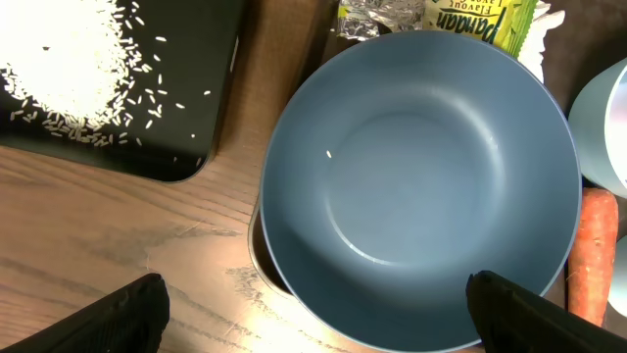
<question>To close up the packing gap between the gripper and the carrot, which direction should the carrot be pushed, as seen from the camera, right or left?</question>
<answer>Left.</answer>
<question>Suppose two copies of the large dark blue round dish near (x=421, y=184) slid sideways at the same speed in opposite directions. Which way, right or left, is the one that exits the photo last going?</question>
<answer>Left.</answer>
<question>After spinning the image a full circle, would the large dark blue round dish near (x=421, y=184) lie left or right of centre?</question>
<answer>Right.</answer>
